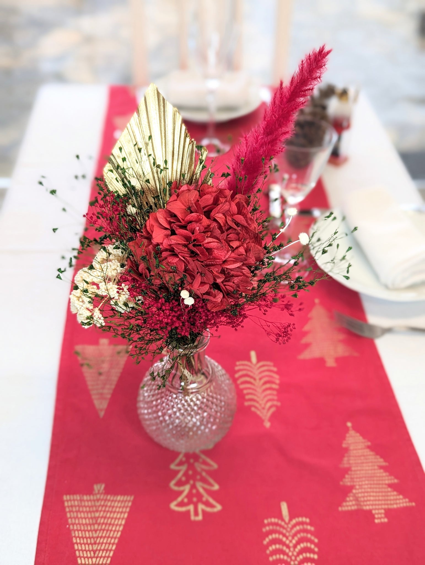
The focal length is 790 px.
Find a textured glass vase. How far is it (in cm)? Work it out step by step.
Location: (188, 402)
Opposite edges: (164, 447), (208, 335)
Apparent span = sqrt((208 - 164)^2 + (447 - 335)^2) = 120 px
Physical span: about 10.7 cm
Depth = focal length * physical span / apparent span = 790 * 10.7 / 120 = 70.4 cm
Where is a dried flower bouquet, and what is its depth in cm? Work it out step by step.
Location: (188, 231)
Opposite edges: (131, 354), (323, 46)
Apparent span = sqrt((323 - 131)^2 + (354 - 46)^2) = 363 px
Physical span: about 28.2 cm
Depth = focal length * physical span / apparent span = 790 * 28.2 / 363 = 61.4 cm
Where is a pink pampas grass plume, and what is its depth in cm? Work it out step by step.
Location: (275, 124)
Opposite edges: (232, 190), (324, 45)
Apparent span = sqrt((324 - 232)^2 + (190 - 45)^2) = 172 px
Physical span: about 13.4 cm
Depth = focal length * physical span / apparent span = 790 * 13.4 / 172 = 61.5 cm
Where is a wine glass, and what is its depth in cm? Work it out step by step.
Location: (300, 173)
Opposite edges: (276, 259), (315, 118)
Apparent span = sqrt((315 - 276)^2 + (259 - 118)^2) = 146 px
Physical span: about 17.0 cm
Depth = focal length * physical span / apparent span = 790 * 17.0 / 146 = 92.0 cm
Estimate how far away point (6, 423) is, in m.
0.742
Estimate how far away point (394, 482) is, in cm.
70.6
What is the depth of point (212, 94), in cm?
107.5
